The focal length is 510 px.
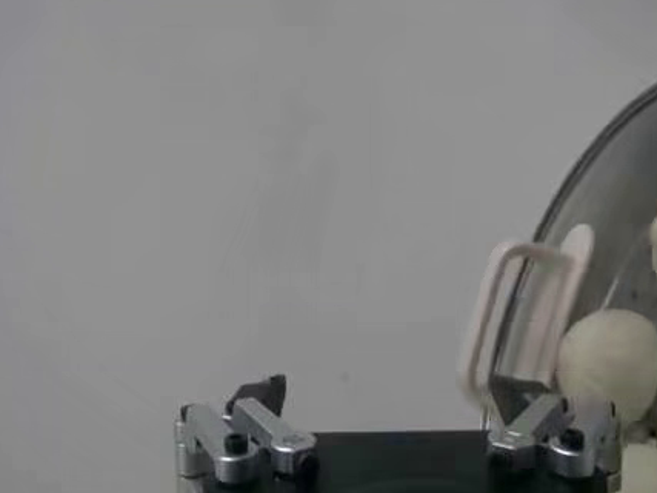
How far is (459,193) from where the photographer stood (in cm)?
57.6

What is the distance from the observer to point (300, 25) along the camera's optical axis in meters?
0.596

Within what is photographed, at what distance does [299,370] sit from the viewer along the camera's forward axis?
553 mm

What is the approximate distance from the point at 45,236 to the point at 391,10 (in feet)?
1.525

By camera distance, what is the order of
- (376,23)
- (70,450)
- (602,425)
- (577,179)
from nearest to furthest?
(602,425) < (577,179) < (70,450) < (376,23)

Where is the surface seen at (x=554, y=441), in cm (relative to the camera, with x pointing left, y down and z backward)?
(-6.9, 5.9, -14.7)

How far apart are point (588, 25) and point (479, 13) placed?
139mm

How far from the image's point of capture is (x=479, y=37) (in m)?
0.604

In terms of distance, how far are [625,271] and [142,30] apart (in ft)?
1.796

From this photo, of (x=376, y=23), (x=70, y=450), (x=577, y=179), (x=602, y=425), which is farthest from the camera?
(x=376, y=23)

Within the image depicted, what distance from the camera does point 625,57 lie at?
23.87 inches

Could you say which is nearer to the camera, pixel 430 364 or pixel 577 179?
pixel 577 179

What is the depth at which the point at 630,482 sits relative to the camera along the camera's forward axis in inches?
9.69

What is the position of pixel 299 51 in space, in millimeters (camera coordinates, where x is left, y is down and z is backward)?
(32, -223, -591)

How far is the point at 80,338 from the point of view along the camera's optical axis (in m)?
0.546

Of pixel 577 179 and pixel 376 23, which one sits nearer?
pixel 577 179

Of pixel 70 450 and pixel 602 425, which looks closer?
pixel 602 425

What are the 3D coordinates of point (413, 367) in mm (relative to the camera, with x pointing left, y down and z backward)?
(-95, 135, -557)

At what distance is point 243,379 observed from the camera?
21.63 inches

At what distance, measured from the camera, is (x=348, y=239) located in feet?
1.862

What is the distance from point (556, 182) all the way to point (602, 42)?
191 mm

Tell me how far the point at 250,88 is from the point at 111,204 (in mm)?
198

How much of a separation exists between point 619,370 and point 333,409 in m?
0.329
